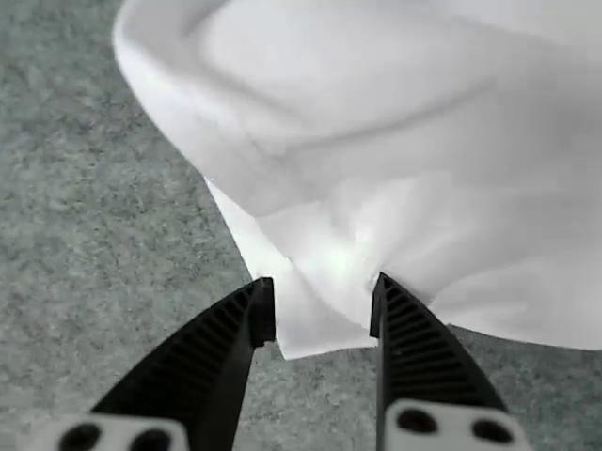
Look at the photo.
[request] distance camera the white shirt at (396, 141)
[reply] 12.1cm
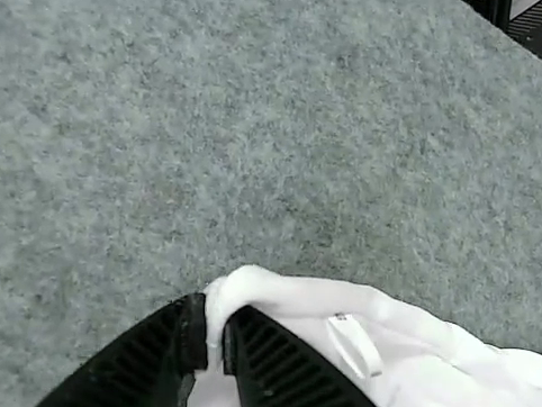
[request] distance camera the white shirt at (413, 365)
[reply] 16.0cm
